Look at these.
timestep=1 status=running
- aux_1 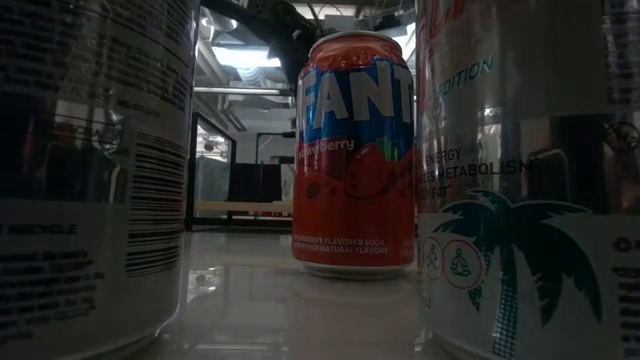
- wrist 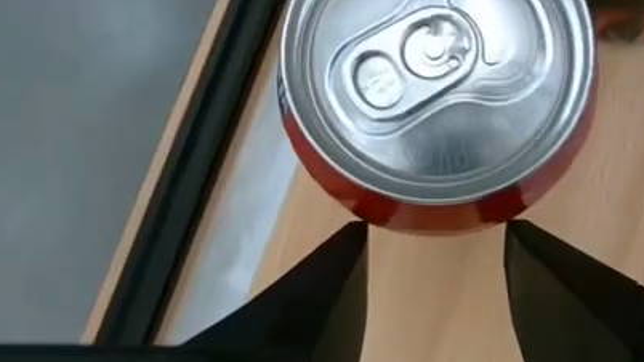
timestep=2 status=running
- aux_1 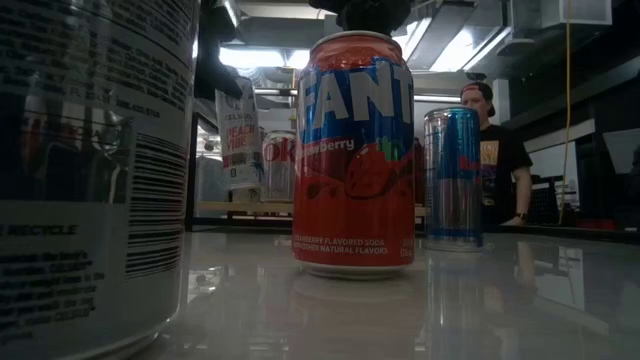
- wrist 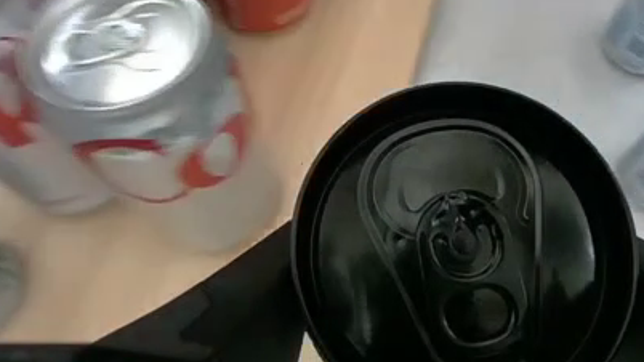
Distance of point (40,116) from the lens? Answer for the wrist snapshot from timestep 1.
Around 51.6 inches.
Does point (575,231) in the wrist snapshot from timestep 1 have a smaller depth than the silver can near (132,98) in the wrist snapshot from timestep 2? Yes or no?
No.
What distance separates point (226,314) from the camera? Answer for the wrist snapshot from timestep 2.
Around 2.7 inches.
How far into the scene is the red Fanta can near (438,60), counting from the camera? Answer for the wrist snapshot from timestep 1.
Around 3.1 inches.
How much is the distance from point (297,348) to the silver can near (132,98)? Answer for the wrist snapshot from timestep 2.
Around 3.8 inches.
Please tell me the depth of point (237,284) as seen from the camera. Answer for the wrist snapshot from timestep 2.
Around 3.1 inches.
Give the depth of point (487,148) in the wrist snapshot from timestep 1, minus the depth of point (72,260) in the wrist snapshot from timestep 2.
-7.2 inches.
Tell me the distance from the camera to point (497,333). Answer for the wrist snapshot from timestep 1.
Around 7.5 inches.
